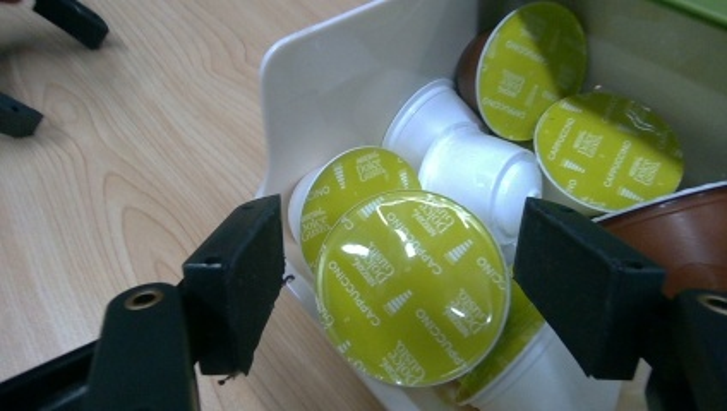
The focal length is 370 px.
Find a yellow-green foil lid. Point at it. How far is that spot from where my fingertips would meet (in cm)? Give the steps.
Where the fingertips would meet: at (392, 227), depth ≈ 11.2 cm
Yellow-green foil lid: at (412, 278), depth ≈ 10.2 cm
Ahead = object depth - fingertip depth = 10.2 - 11.2 = -1.0 cm
Right of the fingertips ≈ 0.5 cm
Down from the fingertips ≈ 1.4 cm
Distance = √(ahead² + right² + down²) = √((-1.0)² + 0.5² + 1.4²) = 1.8 cm
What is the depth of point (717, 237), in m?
0.101
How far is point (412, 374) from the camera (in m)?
0.097
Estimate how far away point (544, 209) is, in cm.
8.8
